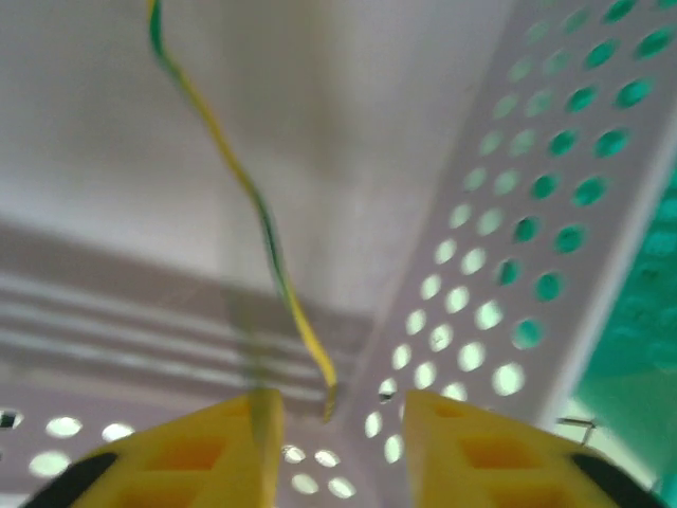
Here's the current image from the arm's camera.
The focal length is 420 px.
depth to pixel (295, 202): 15.3 centimetres
camera range to pixel (96, 389): 14.3 centimetres
pixel (415, 229) camera depth: 17.4 centimetres
distance camera to pixel (133, 459): 6.4 centimetres
Euclidean distance pixel (152, 107) to pixel (96, 389): 9.7 centimetres
pixel (152, 107) distance to camera: 12.9 centimetres
